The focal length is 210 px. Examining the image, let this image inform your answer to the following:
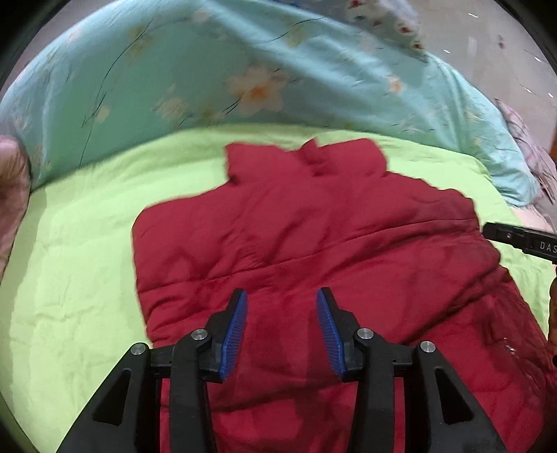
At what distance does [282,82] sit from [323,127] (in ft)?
0.337

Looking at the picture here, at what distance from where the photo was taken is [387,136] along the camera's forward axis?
0.342 m

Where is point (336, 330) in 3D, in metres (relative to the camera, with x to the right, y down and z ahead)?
(0.023, 0.041, 0.081)

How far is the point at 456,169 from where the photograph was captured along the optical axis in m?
0.385

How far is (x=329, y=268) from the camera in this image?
0.166 meters

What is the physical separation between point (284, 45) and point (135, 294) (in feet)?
1.326

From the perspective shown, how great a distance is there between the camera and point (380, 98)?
0.309 m

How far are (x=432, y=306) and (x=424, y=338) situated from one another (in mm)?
28

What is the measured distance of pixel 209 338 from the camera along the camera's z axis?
0.072 metres

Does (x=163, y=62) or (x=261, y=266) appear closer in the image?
(x=261, y=266)

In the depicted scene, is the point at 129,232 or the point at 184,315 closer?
the point at 184,315

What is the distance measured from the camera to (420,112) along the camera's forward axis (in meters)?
0.327

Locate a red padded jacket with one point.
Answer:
(313, 237)

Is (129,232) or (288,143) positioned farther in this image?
(288,143)

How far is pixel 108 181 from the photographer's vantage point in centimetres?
27.9

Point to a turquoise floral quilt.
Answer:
(209, 77)

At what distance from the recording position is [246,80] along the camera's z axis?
27.5cm

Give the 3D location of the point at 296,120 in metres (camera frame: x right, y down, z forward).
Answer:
(0.027, -0.180, 0.323)

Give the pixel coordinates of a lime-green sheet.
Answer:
[77, 279]

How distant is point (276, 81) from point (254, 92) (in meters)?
0.040
